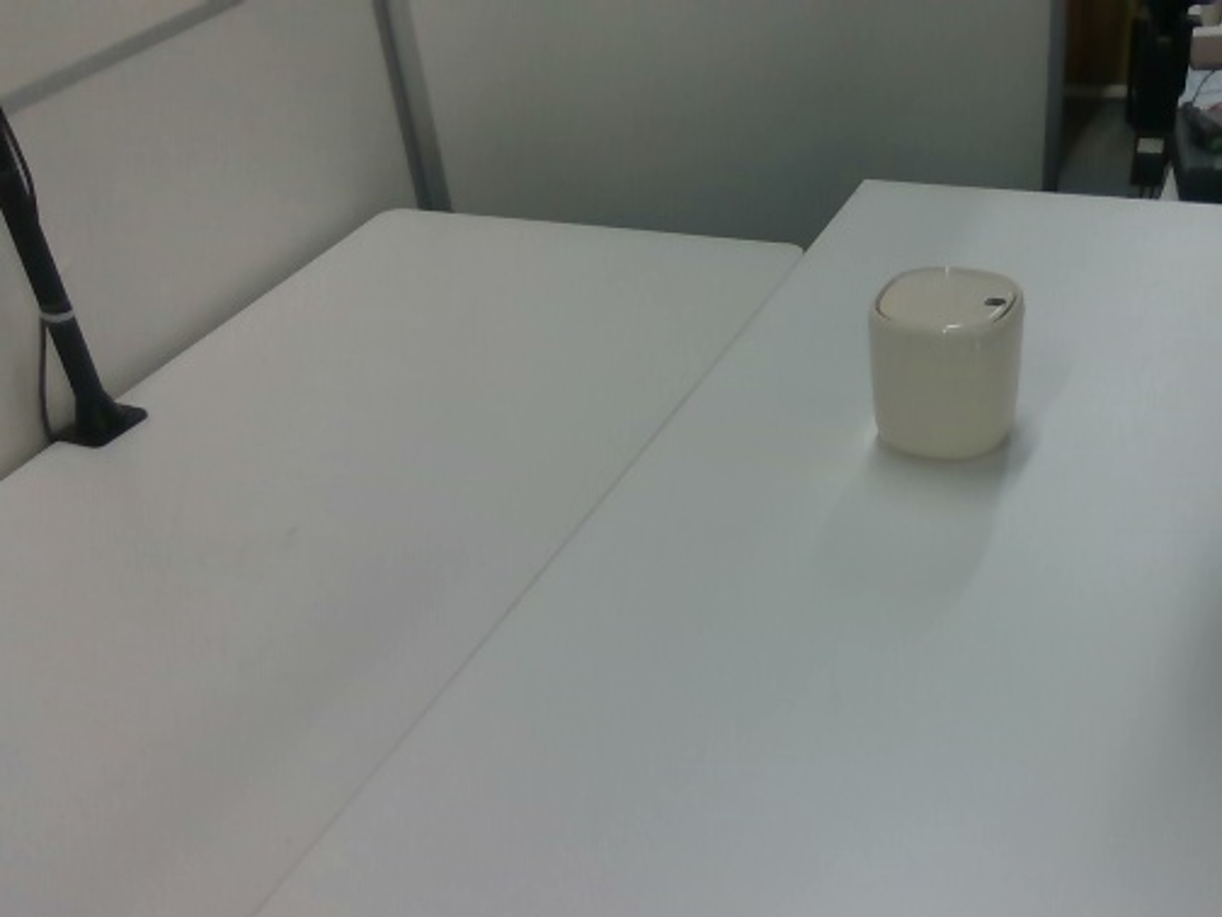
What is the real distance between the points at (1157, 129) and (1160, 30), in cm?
6.4
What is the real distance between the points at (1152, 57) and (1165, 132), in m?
0.048
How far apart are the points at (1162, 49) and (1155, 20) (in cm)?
3.2
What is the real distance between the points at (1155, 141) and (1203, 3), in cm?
8.9
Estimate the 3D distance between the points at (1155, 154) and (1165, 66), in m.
0.064
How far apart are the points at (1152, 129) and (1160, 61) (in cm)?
4.3
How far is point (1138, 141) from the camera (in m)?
0.998
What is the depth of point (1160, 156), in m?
1.000
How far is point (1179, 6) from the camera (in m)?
0.952
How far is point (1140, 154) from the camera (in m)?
0.995
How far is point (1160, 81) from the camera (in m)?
0.950
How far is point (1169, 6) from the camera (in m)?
0.952
